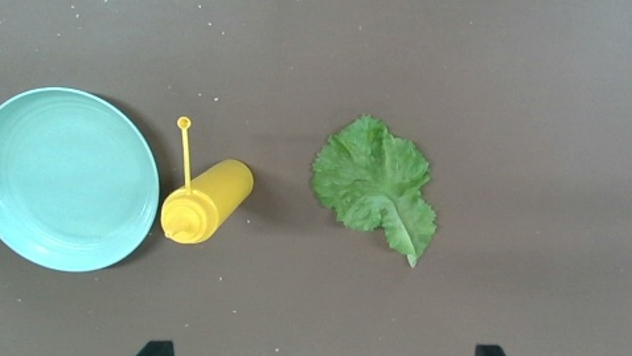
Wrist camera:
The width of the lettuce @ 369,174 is 0.143 m.
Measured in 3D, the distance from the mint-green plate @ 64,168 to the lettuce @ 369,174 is 0.332 m.
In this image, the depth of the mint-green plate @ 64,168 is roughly 0.553 m.
